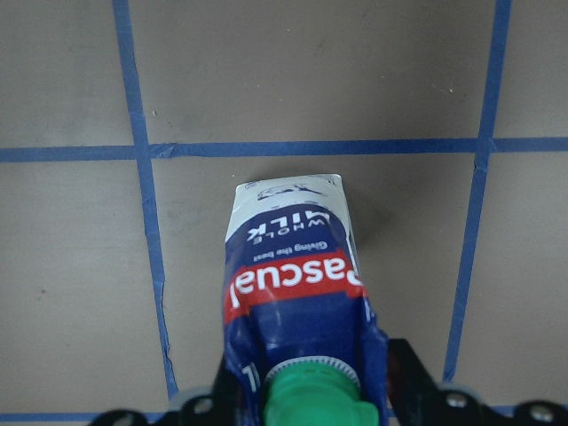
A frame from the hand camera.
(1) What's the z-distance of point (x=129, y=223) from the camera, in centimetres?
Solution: 30.3 cm
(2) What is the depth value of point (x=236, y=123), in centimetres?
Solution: 27.9 cm
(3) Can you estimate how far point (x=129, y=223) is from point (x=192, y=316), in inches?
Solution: 3.5 in
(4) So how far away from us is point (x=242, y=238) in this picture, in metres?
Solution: 0.169 m
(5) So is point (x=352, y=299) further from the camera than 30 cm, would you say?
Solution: no
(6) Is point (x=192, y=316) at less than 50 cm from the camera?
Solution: yes
